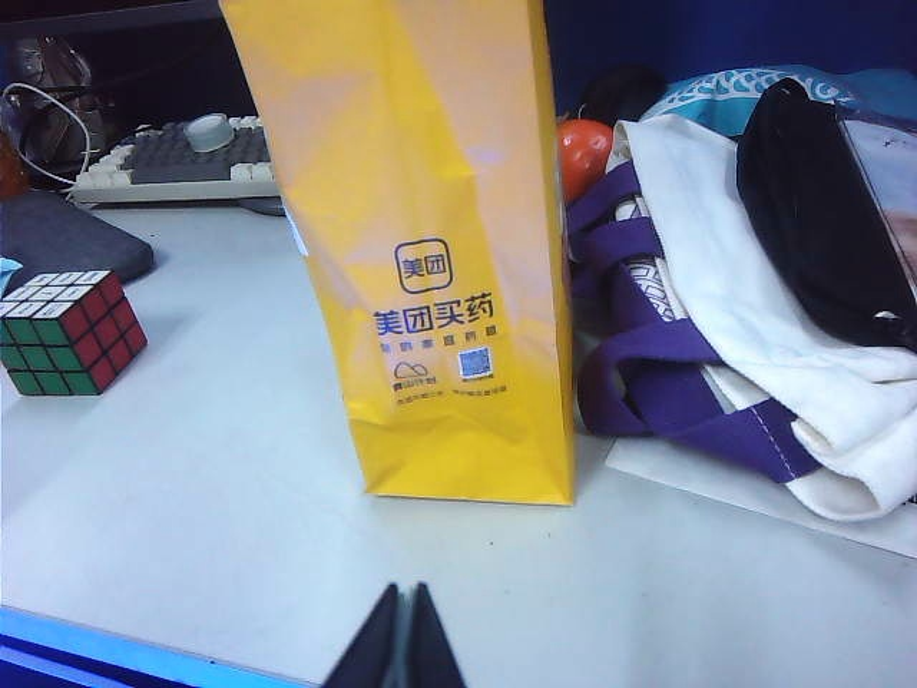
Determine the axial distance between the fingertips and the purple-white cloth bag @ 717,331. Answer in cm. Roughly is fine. About 19 centimeters along the axis.
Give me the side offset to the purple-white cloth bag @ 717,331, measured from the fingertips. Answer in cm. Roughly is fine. From here, 12 centimeters to the right.
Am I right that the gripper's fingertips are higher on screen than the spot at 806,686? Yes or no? Yes.
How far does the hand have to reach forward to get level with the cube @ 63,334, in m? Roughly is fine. Approximately 0.26 meters.
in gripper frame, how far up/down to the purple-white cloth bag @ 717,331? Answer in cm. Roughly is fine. It's 7 centimeters down in the gripper's frame.
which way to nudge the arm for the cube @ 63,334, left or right Going by the photo, left.
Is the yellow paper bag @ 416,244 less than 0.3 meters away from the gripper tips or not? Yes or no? yes
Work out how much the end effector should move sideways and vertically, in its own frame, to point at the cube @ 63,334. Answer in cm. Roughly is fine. Shift 23 centimeters to the left and 12 centimeters down.
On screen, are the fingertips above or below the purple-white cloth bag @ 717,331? In the camera image, the fingertips are below the purple-white cloth bag @ 717,331.
